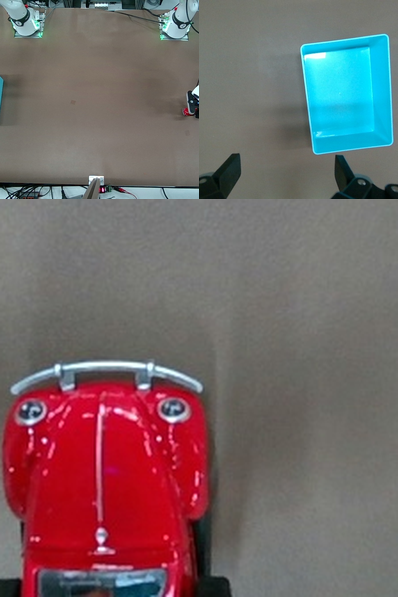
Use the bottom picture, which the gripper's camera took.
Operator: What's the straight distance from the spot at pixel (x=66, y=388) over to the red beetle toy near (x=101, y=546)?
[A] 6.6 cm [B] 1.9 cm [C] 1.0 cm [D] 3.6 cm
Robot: D
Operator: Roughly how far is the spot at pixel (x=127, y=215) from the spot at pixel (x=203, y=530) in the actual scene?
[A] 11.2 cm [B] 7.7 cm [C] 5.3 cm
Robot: B
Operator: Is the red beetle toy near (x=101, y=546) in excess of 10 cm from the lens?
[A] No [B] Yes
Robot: B
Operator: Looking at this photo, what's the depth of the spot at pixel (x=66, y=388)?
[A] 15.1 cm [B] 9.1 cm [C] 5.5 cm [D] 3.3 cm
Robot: A
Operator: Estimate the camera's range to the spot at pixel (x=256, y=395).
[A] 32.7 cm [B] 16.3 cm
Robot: B
